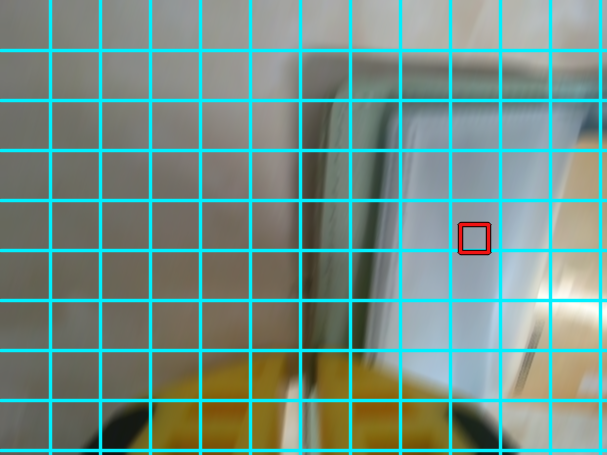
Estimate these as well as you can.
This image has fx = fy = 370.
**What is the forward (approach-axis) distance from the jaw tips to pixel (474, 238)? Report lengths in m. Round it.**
0.01 metres

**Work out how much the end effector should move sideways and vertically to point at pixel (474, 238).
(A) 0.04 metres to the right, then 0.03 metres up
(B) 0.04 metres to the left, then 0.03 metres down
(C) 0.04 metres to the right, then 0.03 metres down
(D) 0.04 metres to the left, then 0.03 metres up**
(A) 0.04 metres to the right, then 0.03 metres up

